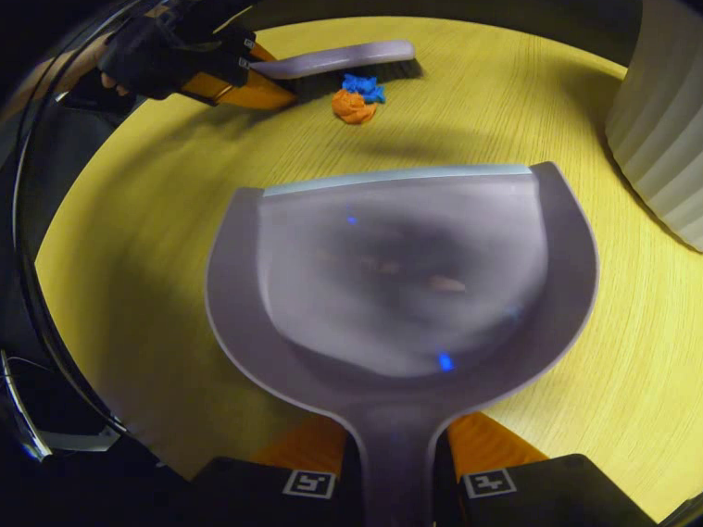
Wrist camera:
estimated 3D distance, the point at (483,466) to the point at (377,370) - 0.085 m
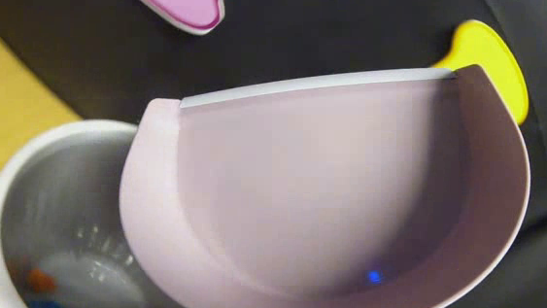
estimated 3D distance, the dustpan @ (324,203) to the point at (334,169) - 0.021 m
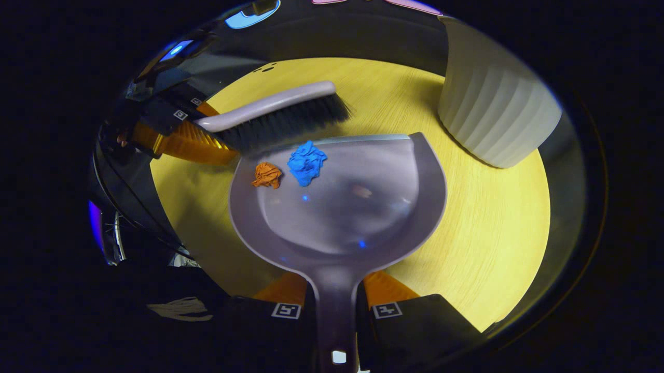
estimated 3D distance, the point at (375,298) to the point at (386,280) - 0.025 m
